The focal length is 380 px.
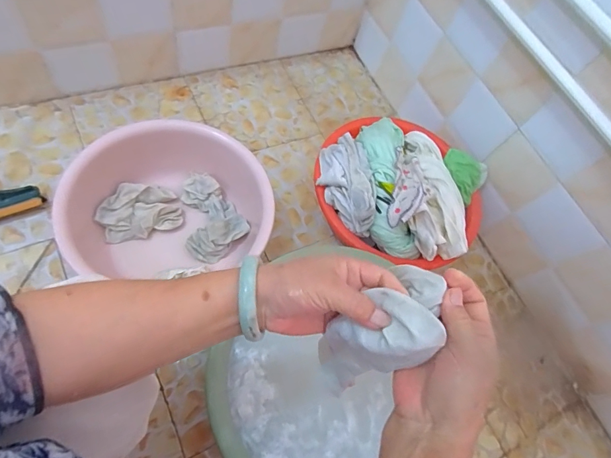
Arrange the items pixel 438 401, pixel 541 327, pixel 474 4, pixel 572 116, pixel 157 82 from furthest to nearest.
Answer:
pixel 157 82, pixel 541 327, pixel 474 4, pixel 572 116, pixel 438 401

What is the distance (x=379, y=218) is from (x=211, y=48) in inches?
27.04

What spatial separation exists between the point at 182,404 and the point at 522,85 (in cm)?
93.9

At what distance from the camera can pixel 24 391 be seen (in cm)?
26.9

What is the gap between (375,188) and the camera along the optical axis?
0.78 m

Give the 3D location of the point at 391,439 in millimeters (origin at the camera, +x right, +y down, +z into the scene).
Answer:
(69, 169, 304)

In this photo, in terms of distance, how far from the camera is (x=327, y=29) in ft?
3.70

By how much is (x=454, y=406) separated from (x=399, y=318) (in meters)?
0.07

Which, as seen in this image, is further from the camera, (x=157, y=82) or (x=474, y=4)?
(x=157, y=82)

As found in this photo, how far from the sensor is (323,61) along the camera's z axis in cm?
119.5

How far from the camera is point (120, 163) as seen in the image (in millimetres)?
782

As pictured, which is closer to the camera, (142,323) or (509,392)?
(142,323)

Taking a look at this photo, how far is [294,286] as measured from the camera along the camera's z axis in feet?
1.03

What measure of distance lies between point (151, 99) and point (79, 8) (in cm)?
25.7

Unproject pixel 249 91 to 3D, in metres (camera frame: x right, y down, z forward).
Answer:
(-0.158, -0.389, 1.066)

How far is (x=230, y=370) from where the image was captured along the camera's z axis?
0.64 meters

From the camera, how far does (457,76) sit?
3.045 feet

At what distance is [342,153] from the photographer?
82.1 cm

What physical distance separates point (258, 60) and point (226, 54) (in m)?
0.10

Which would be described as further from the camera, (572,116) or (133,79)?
(133,79)

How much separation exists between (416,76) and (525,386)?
0.83m

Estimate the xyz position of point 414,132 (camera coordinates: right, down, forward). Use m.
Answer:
(0.268, -0.239, 0.927)

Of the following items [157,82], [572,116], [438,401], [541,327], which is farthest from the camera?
[157,82]
